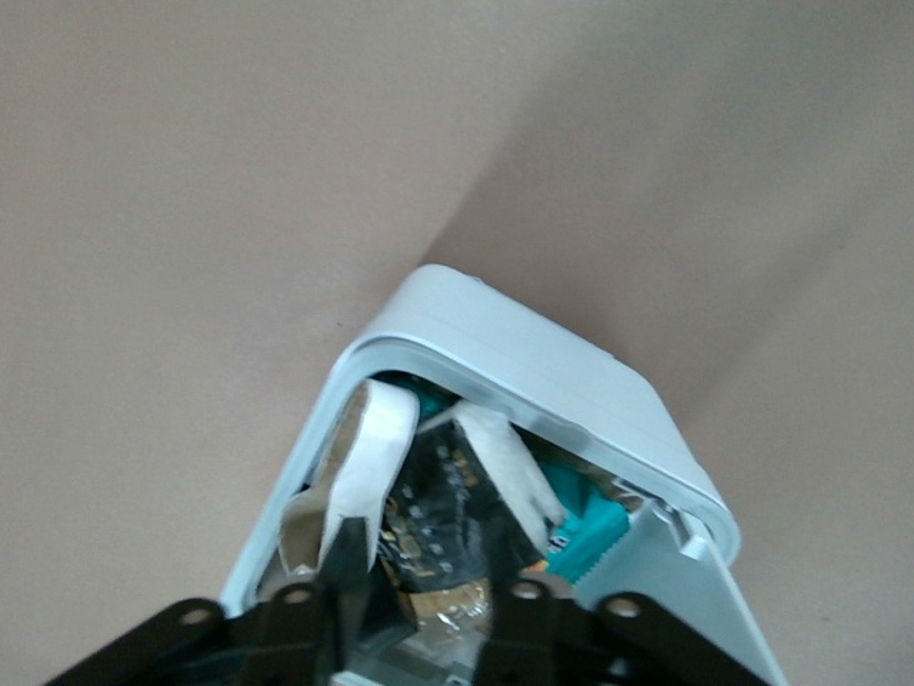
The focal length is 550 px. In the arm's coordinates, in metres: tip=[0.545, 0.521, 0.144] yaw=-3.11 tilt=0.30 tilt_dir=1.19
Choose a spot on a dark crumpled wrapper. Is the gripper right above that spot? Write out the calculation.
Dark crumpled wrapper: at (429, 500)
Spot straight below the gripper: (433, 507)
Offset right in the picture ≈ -0.002 m
Offset up in the picture ≈ 0.002 m
Picture right, in the arm's axes = (cos(yaw), sin(yaw)) = (cos(-3.11), sin(-3.11)) = (-1.000, -0.032)
Picture up, in the arm's axes = (-sin(yaw), cos(yaw)) = (0.032, -1.000)
Move = offset right · picture right + offset up · picture up = -0.002 · (-1.000, -0.032) + 0.002 · (0.032, -1.000) = (0.002, -0.002) m
New position = tip + move = (0.545, 0.521) + (0.002, -0.002) = (0.547, 0.519) m
Length of the move = √(0.002² + (-0.002)²) = 0.003 m
Lined up (within 0.02 m)? 0.003 < 0.02, so yes
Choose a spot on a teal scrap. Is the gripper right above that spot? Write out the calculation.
Teal scrap: at (586, 536)
Spot straight below the gripper: (433, 507)
Offset right in the picture ≈ 0.053 m
Offset up in the picture ≈ -0.027 m
Picture right, in the arm's axes = (cos(yaw), sin(yaw)) = (cos(-3.11), sin(-3.11)) = (-1.000, -0.032)
Picture up, in the arm's axes = (-sin(yaw), cos(yaw)) = (0.032, -1.000)
Move = offset right · picture right + offset up · picture up = 0.053 · (-1.000, -0.032) + (-0.027) · (0.032, -1.000) = (-0.054, 0.025) m
New position = tip + move = (0.545, 0.521) + (-0.054, 0.025) = (0.491, 0.546) m
Length of the move = √((-0.054)² + 0.025²) = 0.060 m
Lined up (within 0.02 m)? 0.060 ≥ 0.02, so no
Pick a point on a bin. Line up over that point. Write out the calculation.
Bin: at (500, 336)
Spot straight below the gripper: (433, 507)
Offset right in the picture ≈ 0.018 m
Offset up in the picture ≈ 0.038 m
Picture right, in the arm's axes = (cos(yaw), sin(yaw)) = (cos(-3.11), sin(-3.11)) = (-1.000, -0.032)
Picture up, in the arm's axes = (-sin(yaw), cos(yaw)) = (0.032, -1.000)
Move = offset right · picture right + offset up · picture up = 0.018 · (-1.000, -0.032) + 0.038 · (0.032, -1.000) = (-0.017, -0.039) m
New position = tip + move = (0.545, 0.521) + (-0.017, -0.039) = (0.528, 0.482) m
Length of the move = √((-0.017)² + (-0.039)²) = 0.043 m
Lined up to begin with (within 0.02 m)? 0.043 ≥ 0.02, so no
